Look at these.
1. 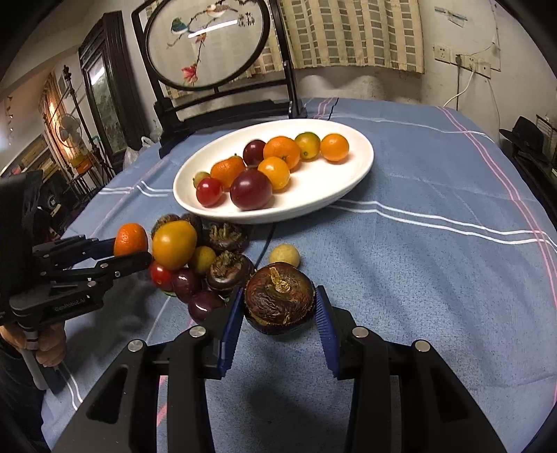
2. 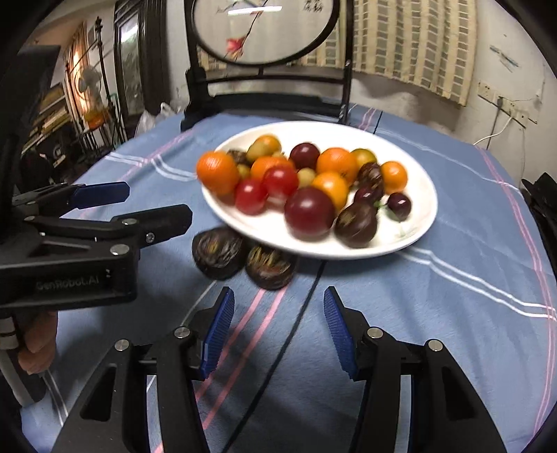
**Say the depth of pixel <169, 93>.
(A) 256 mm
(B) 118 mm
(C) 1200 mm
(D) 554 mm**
(C) 1200 mm

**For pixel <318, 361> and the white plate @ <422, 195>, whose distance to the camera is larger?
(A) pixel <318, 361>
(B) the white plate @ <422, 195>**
(B) the white plate @ <422, 195>

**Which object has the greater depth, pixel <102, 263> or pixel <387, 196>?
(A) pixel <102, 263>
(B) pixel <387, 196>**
(B) pixel <387, 196>

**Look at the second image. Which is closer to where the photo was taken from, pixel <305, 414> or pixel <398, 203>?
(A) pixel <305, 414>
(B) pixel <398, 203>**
(A) pixel <305, 414>

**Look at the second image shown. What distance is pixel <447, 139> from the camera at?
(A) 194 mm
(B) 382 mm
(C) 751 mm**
(B) 382 mm

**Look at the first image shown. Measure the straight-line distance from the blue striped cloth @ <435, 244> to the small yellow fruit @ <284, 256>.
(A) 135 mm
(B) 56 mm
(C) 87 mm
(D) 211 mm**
(A) 135 mm

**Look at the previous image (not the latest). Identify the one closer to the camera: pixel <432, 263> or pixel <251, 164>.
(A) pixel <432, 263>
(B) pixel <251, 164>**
(A) pixel <432, 263>

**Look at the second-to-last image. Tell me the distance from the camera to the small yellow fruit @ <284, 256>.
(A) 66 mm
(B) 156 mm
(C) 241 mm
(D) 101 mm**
(B) 156 mm

